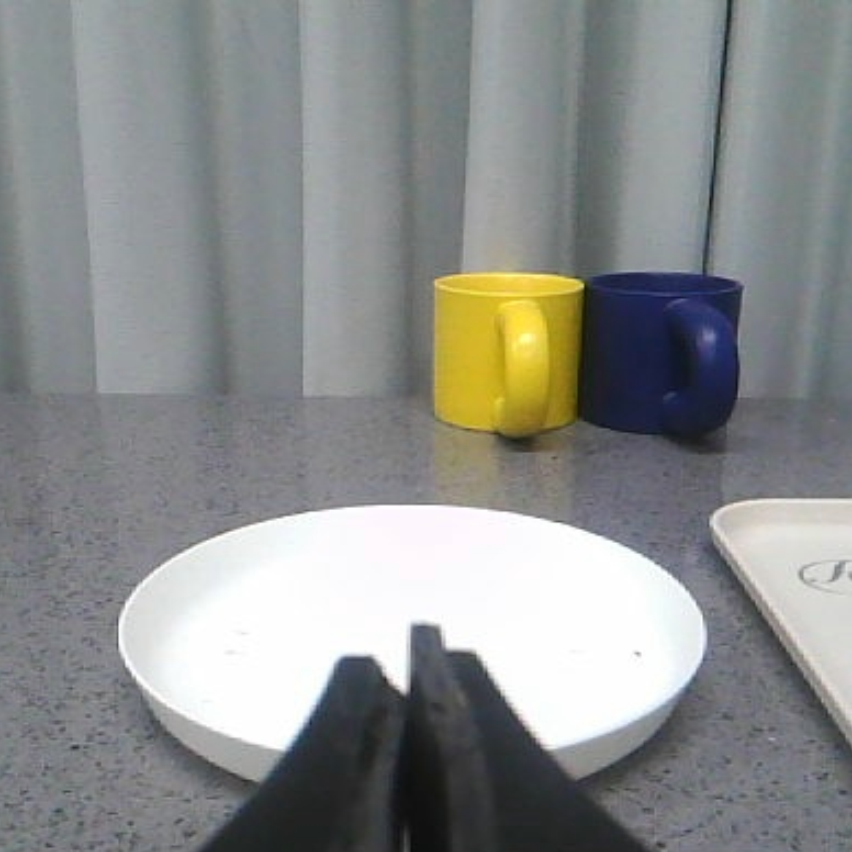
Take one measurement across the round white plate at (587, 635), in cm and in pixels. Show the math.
Actual span ≈ 17.7 cm
Opposite edges: (119, 643), (703, 639)
Span in the image = √((703 − 119)² + (643 − 639)²) = 584 px
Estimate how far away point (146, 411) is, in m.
0.67
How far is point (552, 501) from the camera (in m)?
0.51
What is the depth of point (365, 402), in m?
0.69
